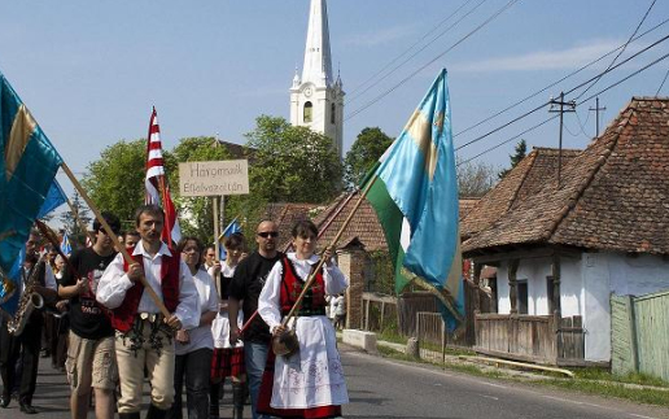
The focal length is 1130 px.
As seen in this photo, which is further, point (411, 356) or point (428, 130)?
point (411, 356)

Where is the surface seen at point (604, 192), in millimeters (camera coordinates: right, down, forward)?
(5787, -361, 24148)

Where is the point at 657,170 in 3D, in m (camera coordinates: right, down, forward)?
(7.15, -0.86, 24.93)

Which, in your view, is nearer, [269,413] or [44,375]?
[269,413]

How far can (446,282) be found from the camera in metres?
9.41

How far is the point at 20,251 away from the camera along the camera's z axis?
30.3ft

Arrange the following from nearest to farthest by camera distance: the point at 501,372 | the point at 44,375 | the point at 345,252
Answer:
the point at 44,375 → the point at 501,372 → the point at 345,252

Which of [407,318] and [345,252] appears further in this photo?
[345,252]

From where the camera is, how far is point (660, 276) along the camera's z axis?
23.4m

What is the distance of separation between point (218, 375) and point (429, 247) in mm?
3065

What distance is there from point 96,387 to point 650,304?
49.1 ft

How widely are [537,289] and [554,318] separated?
2763mm

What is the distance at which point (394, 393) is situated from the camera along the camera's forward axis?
14.8m

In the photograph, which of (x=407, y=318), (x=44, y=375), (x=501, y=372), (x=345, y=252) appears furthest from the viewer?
(x=345, y=252)

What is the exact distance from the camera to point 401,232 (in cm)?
975

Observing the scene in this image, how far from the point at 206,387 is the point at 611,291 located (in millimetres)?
15263

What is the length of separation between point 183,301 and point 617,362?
1586cm

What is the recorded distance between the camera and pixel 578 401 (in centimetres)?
1542

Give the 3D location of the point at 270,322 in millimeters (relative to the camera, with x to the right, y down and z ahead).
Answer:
(-479, 841, 8403)

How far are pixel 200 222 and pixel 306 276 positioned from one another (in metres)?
48.1

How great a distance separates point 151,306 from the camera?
8084 mm

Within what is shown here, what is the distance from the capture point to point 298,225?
862cm

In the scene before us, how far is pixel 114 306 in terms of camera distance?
8.00 meters
